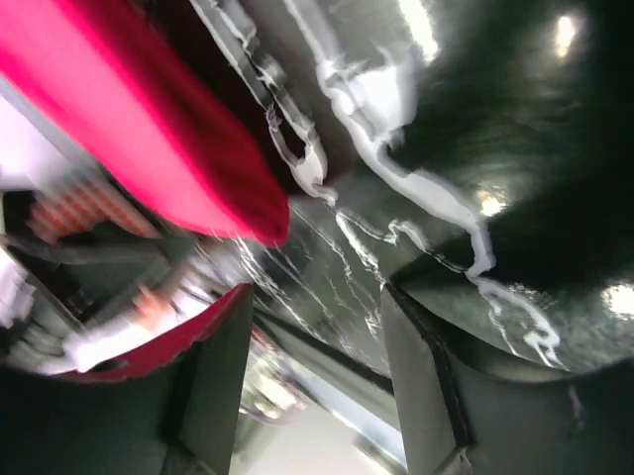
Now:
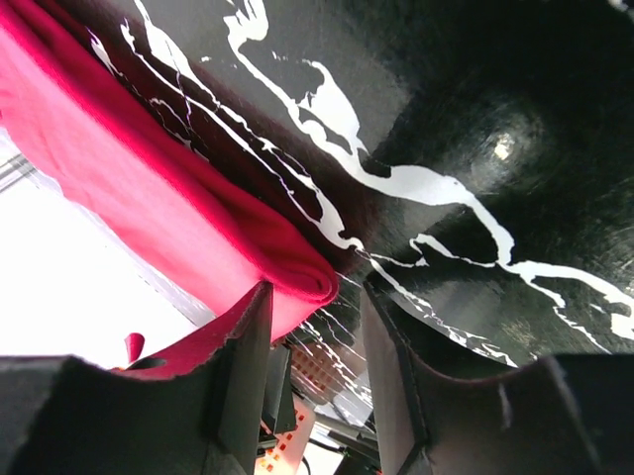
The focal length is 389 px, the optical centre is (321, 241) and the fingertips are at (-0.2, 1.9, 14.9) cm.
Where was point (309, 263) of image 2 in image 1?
[270, 200]
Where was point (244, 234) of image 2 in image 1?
[205, 156]
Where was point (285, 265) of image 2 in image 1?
[250, 207]
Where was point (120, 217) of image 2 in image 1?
out of view
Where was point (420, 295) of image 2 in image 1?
[372, 257]
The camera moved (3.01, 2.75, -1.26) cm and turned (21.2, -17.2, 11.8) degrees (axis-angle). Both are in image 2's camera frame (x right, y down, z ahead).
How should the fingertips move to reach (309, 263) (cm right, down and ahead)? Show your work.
Same point in image 1: (270, 200)
Lens distortion: small
With the camera's turn undone = (270, 200) rotated by (-21.2, 17.2, -11.8) degrees = (396, 346)
Disparity in x = 396 − 309 = 87 px
Pixels from centre = 396 − 321 = 75 px
Depth = (focal length × move right − pixels from centre × move ahead) ÷ disparity = (389 × 3.01 − 75 × (-1.26)) ÷ 87 = (1170.89 − (-94.5)) ÷ 87 = 1265.39 ÷ 87 = 14.5 cm
Right of the camera = (x − centre x) × depth ÷ focal length = (309 − 321) × 14.5 ÷ 389 = -0.4 cm
Down from the camera = (y − centre y) × depth ÷ focal length = (263 − 241) × 14.5 ÷ 389 = 0.8 cm
From the fingertips = (right, down, depth) − fingertips = (-0.4, 0.8, 14.5) − (-0.2, 1.9, 14.9) = (-0.2, -1.1, -0.4) cm
Between the fingers? maybe
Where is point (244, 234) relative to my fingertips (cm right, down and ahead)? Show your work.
Same point in image 1: (205, 156)
Lens distortion: small
With the camera's turn undone = (205, 156) rotated by (-21.2, 17.2, -11.8) degrees = (326, 315)
Disparity in x = 326 − 244 = 82 px
Pixels from centre = 326 − 321 = 5 px
Depth = (focal length × move right − pixels from centre × move ahead) ÷ disparity = (389 × 3.01 − 5 × (-1.26)) ÷ 82 = (1170.89 − (-6.3)) ÷ 82 = 1177.19 ÷ 82 = 14.4 cm
Right of the camera = (x − centre x) × depth ÷ focal length = (244 − 321) × 14.4 ÷ 389 = -2.9 cm
Down from the camera = (y − centre y) × depth ÷ focal length = (234 − 241) × 14.4 ÷ 389 = -0.3 cm
From the fingertips = (right, down, depth) − fingertips = (-2.9, -0.3, 14.4) − (-0.2, 1.9, 14.9) = (-2.7, -2.2, -0.5) cm
Between the fingers? no
